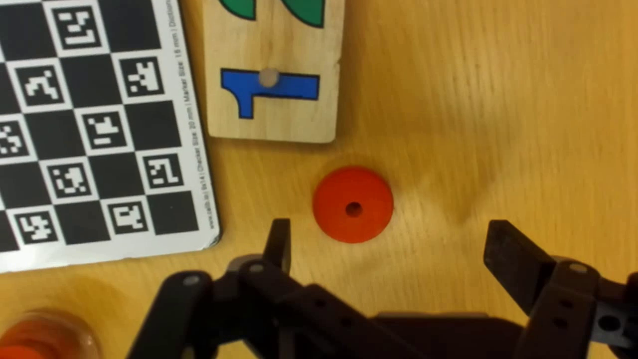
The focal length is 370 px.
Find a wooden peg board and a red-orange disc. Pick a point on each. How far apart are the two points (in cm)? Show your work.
Wooden peg board: pixel (280, 35), depth ≈ 14.1 cm
Red-orange disc: pixel (353, 202), depth ≈ 16.8 cm
Difference across the image ≈ 7.3 cm
Depth difference = 16.8 − 14.1 = 2.7 cm
Distance = √(difference across the image² + depth difference²) = √(7.3² + 2.7²) = 7.8 cm
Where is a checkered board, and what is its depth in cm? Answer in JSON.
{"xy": [107, 200], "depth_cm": 16.2}
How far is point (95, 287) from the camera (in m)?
0.19
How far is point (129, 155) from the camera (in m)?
0.16
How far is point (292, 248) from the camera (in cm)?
18.1
